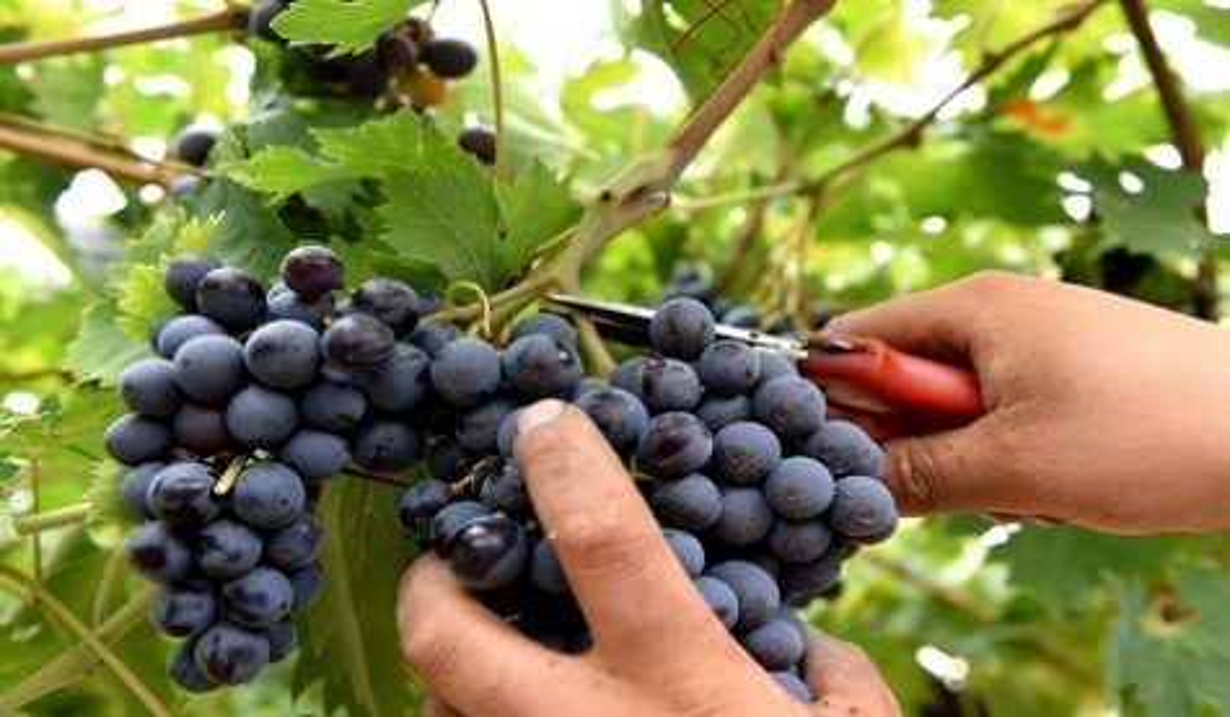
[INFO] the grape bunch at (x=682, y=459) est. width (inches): 4.9
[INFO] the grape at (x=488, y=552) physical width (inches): 0.7
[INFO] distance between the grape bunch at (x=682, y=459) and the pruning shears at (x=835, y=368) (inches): 3.6
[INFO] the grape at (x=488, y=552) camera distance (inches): 19.9
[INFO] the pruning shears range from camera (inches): 23.6
